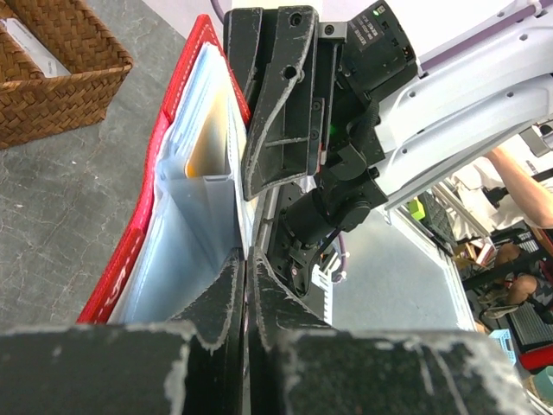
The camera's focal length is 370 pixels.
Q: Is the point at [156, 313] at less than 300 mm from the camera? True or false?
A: True.
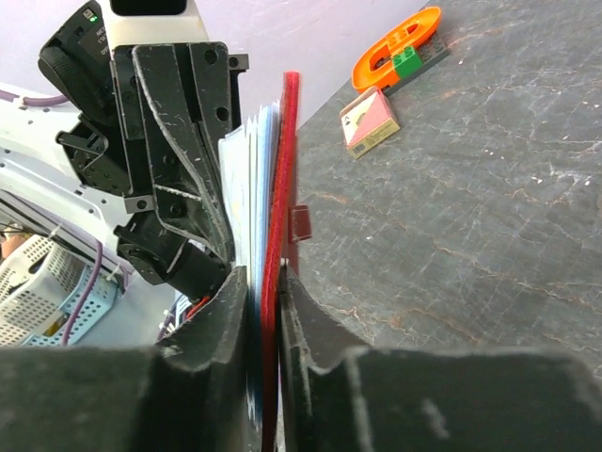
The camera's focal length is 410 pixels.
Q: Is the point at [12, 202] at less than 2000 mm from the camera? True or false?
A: True.
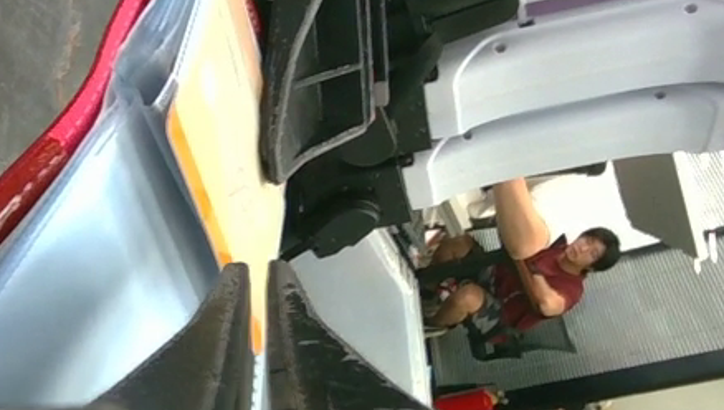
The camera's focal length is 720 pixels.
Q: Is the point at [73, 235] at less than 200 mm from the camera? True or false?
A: True.
